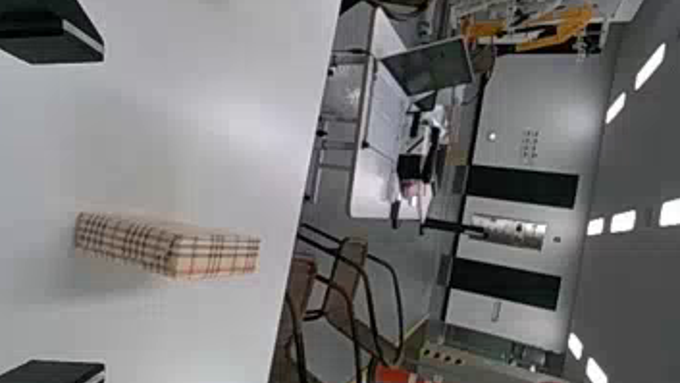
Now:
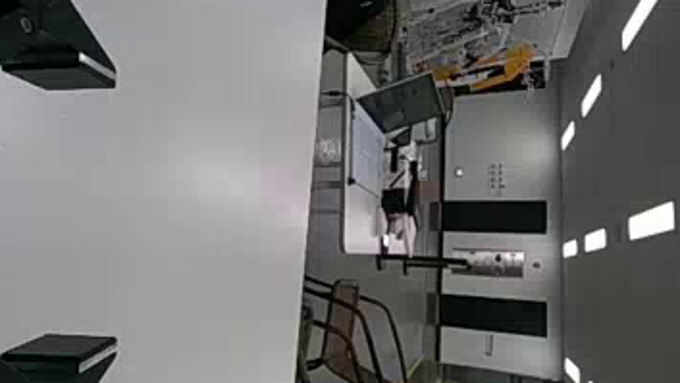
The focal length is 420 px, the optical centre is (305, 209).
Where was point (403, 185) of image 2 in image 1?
[420, 152]
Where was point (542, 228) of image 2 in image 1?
[570, 202]
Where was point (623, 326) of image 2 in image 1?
[634, 310]
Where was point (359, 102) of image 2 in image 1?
[383, 63]
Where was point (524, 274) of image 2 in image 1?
[543, 247]
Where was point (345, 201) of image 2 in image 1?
[356, 163]
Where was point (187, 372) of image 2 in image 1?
[162, 331]
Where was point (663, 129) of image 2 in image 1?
out of view
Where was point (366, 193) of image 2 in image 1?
[381, 157]
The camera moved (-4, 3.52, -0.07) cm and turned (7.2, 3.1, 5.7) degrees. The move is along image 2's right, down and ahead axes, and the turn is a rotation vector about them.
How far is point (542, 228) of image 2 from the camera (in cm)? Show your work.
Same point in image 1: (570, 202)
Lens distortion: small
Without the rotation = (570, 202) rotated by (-7.2, -3.1, -5.7) degrees = (540, 230)
Parallax in x = 540 - 542 = -2 px, too small to triangulate
Estimated depth ≈ 797.2 cm
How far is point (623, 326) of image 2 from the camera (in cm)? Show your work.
Same point in image 1: (634, 310)
Lens distortion: small
Without the rotation = (634, 310) rotated by (-7.2, -3.1, -5.7) degrees = (620, 330)
Parallax in y = 330 - 326 = 4 px, too small to triangulate
Estimated depth ≈ 508.0 cm
